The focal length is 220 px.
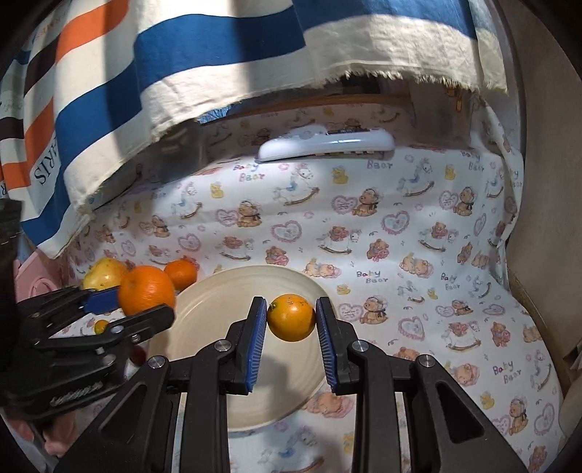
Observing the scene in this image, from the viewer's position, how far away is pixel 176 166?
0.823 feet

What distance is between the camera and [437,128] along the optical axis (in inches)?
7.75

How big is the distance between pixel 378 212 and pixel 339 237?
0.056 meters

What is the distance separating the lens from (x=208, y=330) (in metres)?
0.219

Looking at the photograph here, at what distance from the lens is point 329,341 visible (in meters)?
0.083

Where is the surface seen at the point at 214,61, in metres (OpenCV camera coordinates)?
(-0.071, -0.171, 0.146)

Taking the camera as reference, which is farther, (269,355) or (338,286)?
(338,286)

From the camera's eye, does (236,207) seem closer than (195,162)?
Yes

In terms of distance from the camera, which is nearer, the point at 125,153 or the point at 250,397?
the point at 250,397

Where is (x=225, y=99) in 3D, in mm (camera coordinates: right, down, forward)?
(-62, -138, 172)

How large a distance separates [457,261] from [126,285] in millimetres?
364

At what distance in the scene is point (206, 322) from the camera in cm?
22.9

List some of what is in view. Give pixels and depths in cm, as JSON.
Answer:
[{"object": "hanging striped towel", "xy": [182, 73], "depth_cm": 12.8}, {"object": "bear-print cloth", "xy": [400, 237], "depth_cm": 25.4}, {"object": "white remote", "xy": [327, 146], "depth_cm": 19.7}, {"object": "small orange", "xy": [291, 317], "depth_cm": 11.1}]

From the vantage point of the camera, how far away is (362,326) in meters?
0.202

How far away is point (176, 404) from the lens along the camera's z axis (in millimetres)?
57

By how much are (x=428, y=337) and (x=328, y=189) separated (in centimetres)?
18.3

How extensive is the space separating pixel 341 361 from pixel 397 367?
2.2 cm

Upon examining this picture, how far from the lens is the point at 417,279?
256 mm
